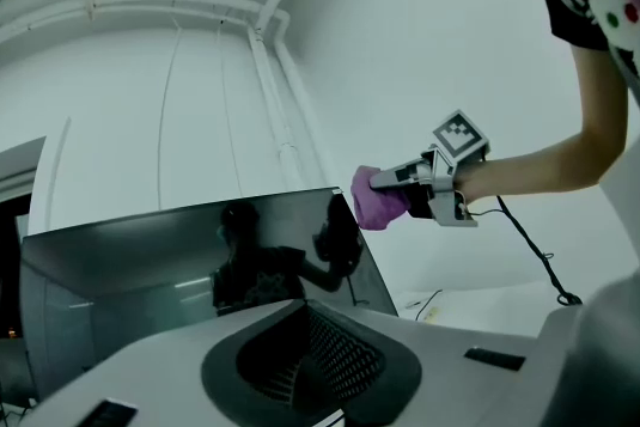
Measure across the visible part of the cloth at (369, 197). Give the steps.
Physical size ≈ 10.4 cm
Endpoints: (352, 181), (392, 219)
Apparent size = √((392 - 352)² + (219 - 181)²) = 55 px
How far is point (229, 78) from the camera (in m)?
0.879
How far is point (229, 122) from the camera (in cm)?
78.7
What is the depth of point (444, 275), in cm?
68.6
